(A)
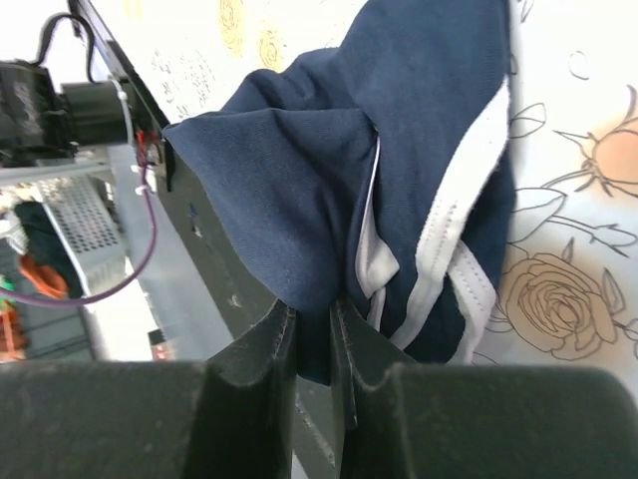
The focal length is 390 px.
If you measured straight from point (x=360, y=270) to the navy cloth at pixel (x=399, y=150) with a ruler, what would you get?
Looks like 3.7 cm.
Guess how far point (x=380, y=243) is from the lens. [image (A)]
It's roughly 12.2 cm from the lens.
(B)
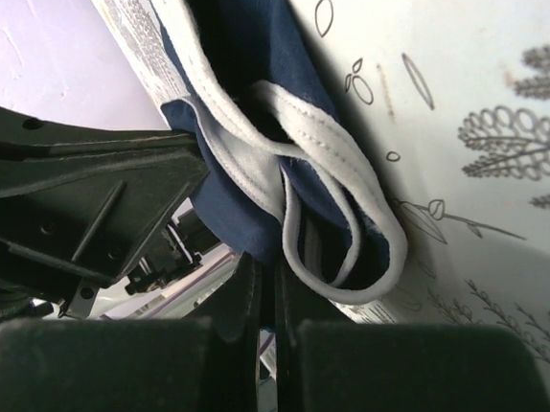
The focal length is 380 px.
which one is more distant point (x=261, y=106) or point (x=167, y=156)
Probably point (x=167, y=156).
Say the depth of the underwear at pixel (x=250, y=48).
Roughly 8.7 cm from the viewpoint.
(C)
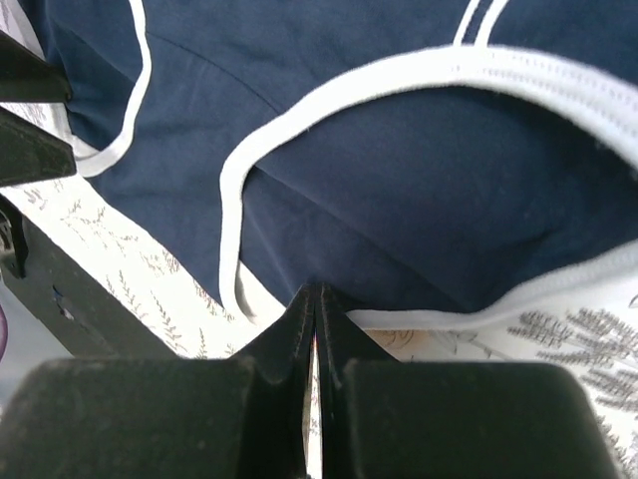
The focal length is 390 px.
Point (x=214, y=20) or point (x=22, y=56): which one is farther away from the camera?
Point (x=22, y=56) is deeper.
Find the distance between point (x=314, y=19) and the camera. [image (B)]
Maybe 6.6 cm.
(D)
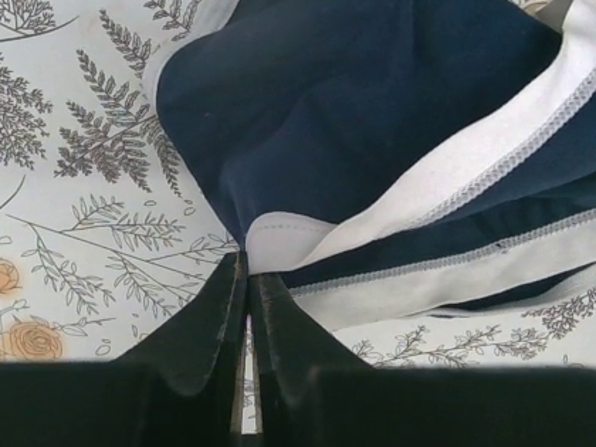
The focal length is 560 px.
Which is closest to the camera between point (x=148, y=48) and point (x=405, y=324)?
That's point (x=148, y=48).
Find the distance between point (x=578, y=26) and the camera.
Roughly 14.6 cm from the viewpoint.
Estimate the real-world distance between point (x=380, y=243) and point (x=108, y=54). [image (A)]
Straight line: 45.9 cm.
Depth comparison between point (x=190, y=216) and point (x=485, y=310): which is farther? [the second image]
Point (x=190, y=216), I'd say.
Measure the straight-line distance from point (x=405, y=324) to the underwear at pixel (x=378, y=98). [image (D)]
Close to 12.5 cm.
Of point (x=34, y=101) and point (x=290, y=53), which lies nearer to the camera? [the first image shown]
Going with point (x=290, y=53).
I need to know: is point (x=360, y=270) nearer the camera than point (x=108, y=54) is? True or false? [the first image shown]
true
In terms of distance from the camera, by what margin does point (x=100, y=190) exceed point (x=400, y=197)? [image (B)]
Something like 7.2 cm.
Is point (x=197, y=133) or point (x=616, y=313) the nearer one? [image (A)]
Point (x=616, y=313).
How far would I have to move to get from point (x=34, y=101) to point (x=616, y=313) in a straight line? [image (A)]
Approximately 41.2 cm.
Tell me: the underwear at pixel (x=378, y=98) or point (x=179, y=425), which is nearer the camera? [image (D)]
Closer: point (x=179, y=425)
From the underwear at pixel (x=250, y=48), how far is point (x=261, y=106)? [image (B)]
1.4 cm or so.
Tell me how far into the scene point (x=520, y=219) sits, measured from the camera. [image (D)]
Its depth is about 17.3 cm.
